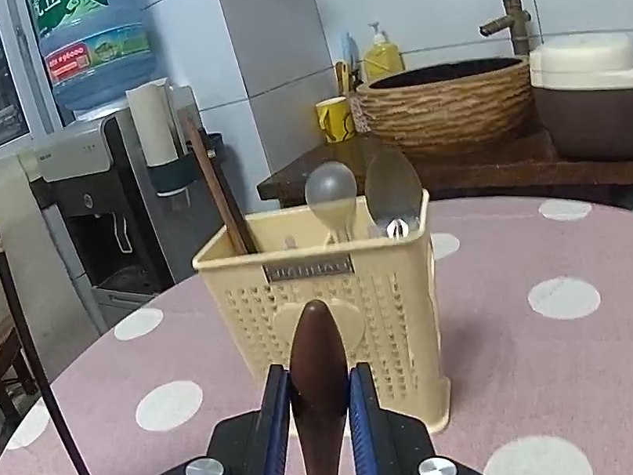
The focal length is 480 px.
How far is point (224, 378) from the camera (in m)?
0.436
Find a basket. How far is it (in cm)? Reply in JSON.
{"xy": [376, 285], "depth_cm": 26.4}
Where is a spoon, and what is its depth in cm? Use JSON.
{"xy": [332, 186], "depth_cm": 31.6}
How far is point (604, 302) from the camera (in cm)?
37.7
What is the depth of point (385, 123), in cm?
88.9
